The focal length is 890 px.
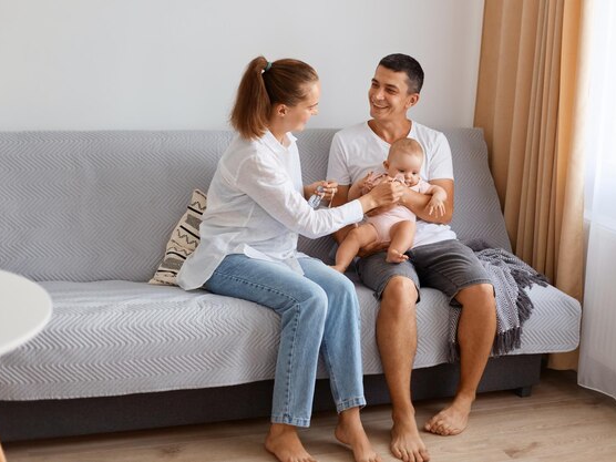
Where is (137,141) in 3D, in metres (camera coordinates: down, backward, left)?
(-0.29, -2.92, 0.56)

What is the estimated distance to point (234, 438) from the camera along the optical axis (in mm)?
2503

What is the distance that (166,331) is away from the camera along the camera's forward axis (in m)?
2.32

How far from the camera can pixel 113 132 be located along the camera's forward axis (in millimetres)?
2937

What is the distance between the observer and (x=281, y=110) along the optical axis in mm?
2497

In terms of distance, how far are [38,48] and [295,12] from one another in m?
0.89

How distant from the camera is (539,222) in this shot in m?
3.03

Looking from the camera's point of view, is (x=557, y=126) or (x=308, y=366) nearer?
(x=308, y=366)

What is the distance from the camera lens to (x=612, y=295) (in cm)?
271

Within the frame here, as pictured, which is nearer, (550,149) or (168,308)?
(168,308)

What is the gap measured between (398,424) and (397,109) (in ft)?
3.32

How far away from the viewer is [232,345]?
2.36 metres

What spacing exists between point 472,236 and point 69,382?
1499mm

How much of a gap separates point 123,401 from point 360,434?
25.4 inches

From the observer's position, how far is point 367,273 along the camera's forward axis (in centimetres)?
267

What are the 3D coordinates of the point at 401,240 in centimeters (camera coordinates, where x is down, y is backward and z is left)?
(3, -268, -28)

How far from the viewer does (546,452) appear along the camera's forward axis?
8.12ft

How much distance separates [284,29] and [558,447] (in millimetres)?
1689

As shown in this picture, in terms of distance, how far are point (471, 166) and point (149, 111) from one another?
1162 millimetres

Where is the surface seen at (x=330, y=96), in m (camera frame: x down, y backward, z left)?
(-0.50, -3.28, -0.08)
